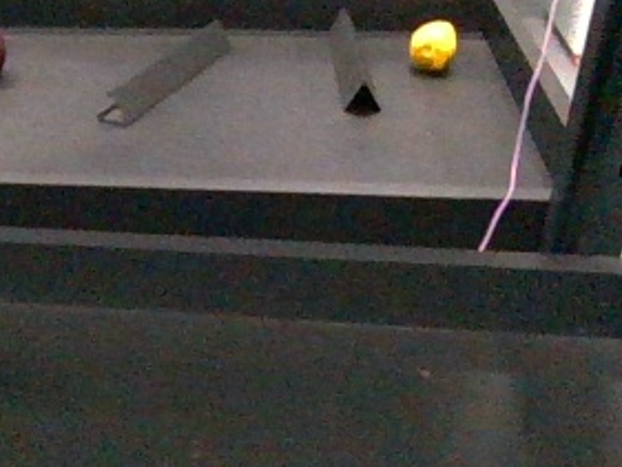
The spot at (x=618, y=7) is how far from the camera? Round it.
74 centimetres.
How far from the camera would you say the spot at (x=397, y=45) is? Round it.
148 centimetres.
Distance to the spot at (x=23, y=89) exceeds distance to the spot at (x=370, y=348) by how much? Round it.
50 centimetres.
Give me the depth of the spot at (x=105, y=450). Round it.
65 centimetres.
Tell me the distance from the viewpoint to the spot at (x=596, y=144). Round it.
78 centimetres.
